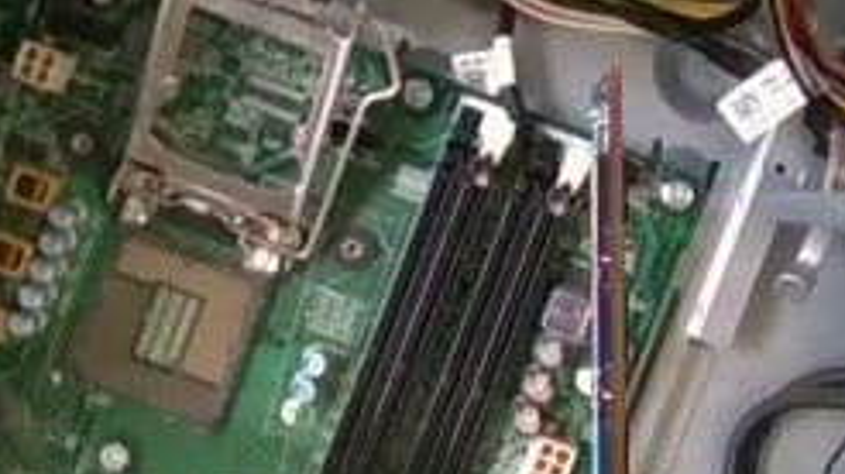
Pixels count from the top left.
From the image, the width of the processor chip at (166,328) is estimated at 4 centimeters.
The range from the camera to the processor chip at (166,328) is 35 centimeters.
